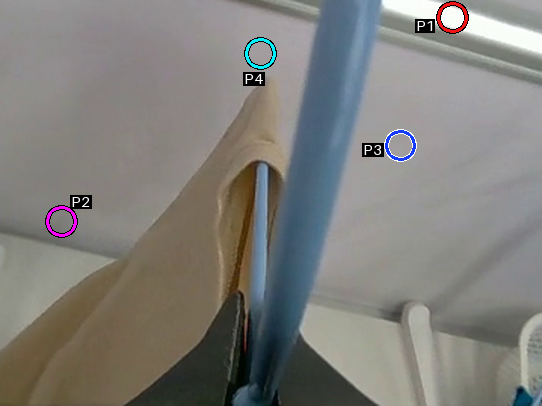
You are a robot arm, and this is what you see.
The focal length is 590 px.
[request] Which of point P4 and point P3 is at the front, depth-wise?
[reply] The closer one is point P4.
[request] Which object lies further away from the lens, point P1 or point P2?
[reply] Point P2, it's more distant.
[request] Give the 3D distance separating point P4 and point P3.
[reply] Best guess: 15.1 cm.
